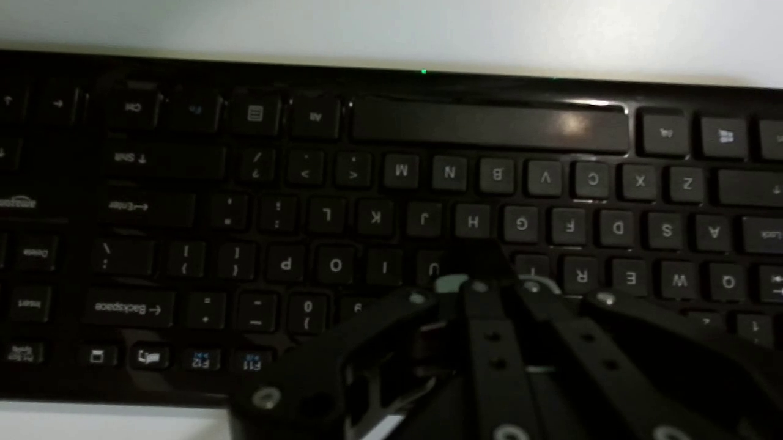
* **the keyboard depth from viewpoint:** 17.4 centimeters.
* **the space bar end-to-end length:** 10.9 centimeters.
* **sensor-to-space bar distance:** 17.7 centimeters.
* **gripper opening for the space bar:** 1.6 centimeters.
